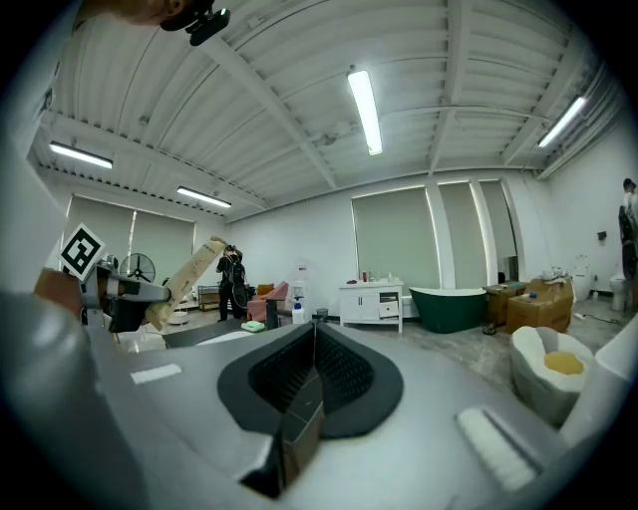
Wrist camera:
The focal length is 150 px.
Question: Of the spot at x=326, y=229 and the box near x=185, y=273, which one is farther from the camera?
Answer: I'd go with the spot at x=326, y=229.

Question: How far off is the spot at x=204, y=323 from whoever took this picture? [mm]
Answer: Somewhere near 2409 mm.

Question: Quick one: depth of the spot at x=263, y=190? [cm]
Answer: It's roughly 306.7 cm from the lens.

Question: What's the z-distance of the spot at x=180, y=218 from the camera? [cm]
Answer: Looks like 321.2 cm.

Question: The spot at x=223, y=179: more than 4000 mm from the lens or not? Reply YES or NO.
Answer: NO

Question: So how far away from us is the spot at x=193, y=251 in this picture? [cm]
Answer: Its depth is about 352.9 cm.

